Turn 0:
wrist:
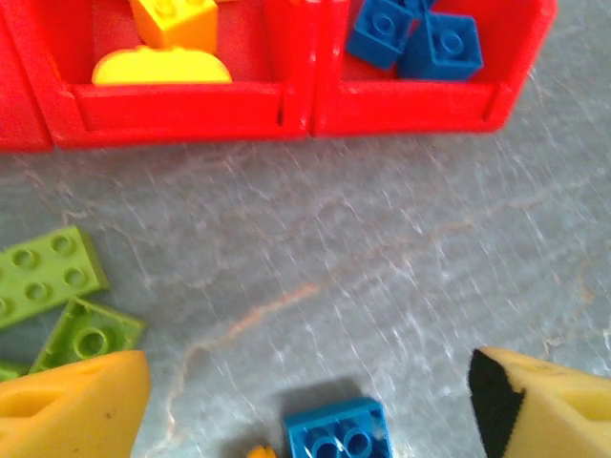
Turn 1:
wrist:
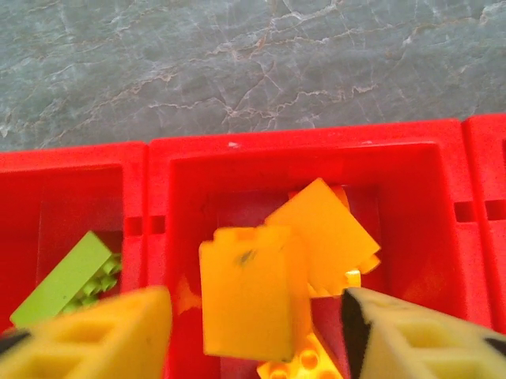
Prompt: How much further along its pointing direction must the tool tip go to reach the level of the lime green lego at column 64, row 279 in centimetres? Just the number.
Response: 6

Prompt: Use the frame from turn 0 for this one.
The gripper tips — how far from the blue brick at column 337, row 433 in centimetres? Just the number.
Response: 11

